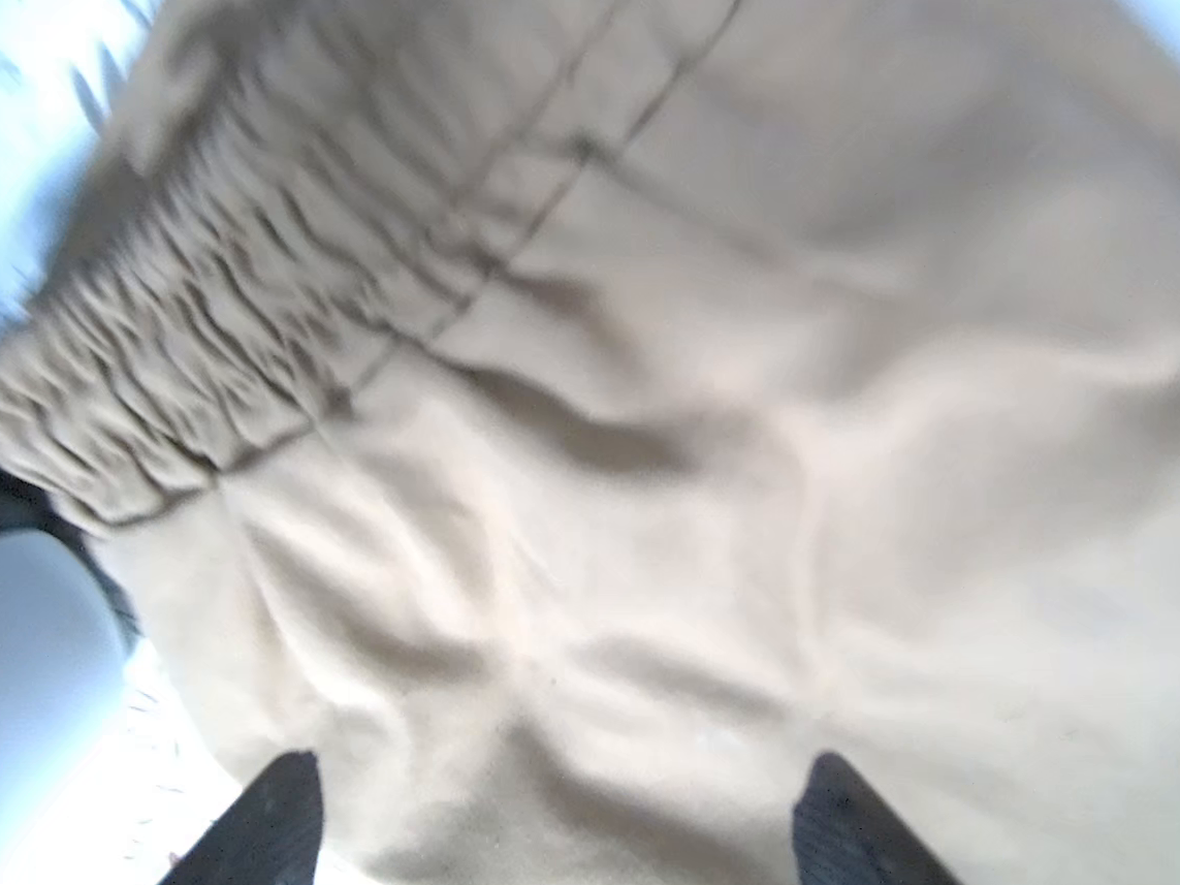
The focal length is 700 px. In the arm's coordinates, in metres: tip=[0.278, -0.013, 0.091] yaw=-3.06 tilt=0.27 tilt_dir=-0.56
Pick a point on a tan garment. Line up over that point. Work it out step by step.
Tan garment: at (711, 358)
Spot straight below the gripper: (614, 570)
Error right in the picture ≈ 0.017 m
Error up in the picture ≈ 0.042 m
Picture right, in the arm's axes = (cos(yaw), sin(yaw)) = (cos(-3.06), sin(-3.06)) = (-0.997, -0.082)
Picture up, in the arm's axes = (-sin(yaw), cos(yaw)) = (0.082, -0.997)
Move = error right × picture right + error up × picture up = 0.017 × (-0.997, -0.082) + 0.042 × (0.082, -0.997) = (-0.014, -0.043) m
Target = tip + move = (0.278, -0.013) + (-0.014, -0.043) = (0.264, -0.056) m
Distance to move = √((-0.014)² + (-0.043)²) = 0.045 m
Lined up before the move (within 0.02 m)? 0.045 ≥ 0.02, so no
